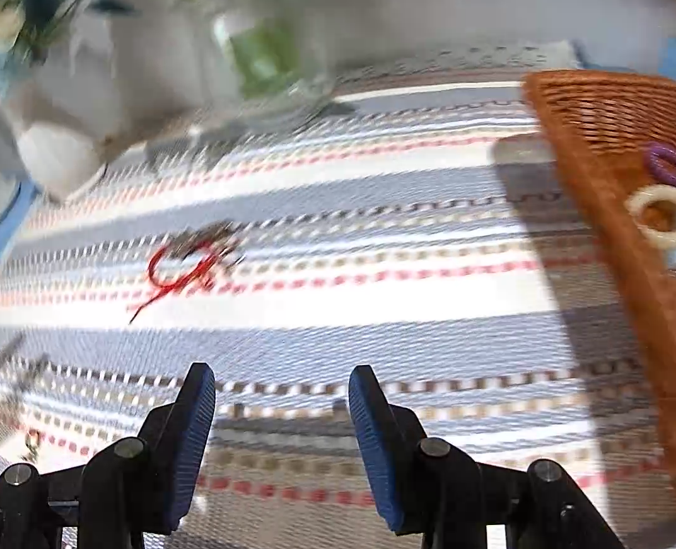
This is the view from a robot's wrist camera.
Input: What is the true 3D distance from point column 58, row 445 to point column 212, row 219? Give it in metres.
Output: 0.212
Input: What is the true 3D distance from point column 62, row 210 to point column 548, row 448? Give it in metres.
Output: 0.522
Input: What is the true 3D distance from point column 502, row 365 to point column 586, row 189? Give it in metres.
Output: 0.103
